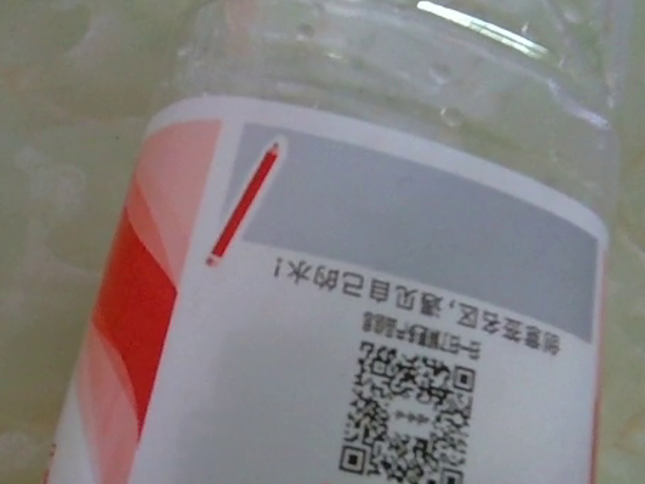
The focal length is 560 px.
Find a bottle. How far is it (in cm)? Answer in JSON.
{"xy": [325, 441], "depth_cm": 4.7}
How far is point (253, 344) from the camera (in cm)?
4.8
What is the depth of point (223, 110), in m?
0.05
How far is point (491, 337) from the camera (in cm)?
5.0
